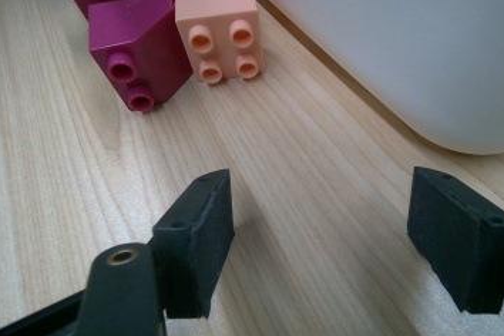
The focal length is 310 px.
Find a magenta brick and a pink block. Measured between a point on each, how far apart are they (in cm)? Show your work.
Magenta brick: at (137, 50), depth: about 11.3 cm
Pink block: at (217, 20), depth: about 11.8 cm
Offset in the image plane: about 3.1 cm
Depth offset = 11.8 - 11.3 = 0.5 cm
Distance = sqrt(offset in the image plane^2 + depth offset^2) = sqrt(3.1^2 + 0.5^2) = 3.1 cm
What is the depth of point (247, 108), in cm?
13.5
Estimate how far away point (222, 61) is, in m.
0.135
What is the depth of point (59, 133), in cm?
12.9
